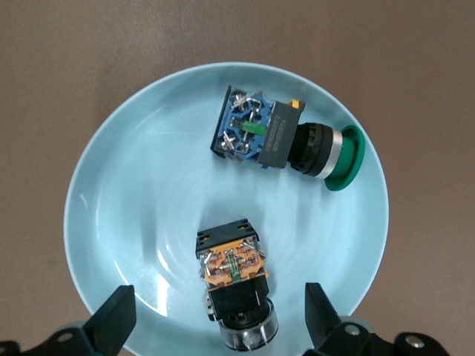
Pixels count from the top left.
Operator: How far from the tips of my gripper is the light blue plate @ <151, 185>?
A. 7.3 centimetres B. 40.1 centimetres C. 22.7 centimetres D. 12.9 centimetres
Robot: A
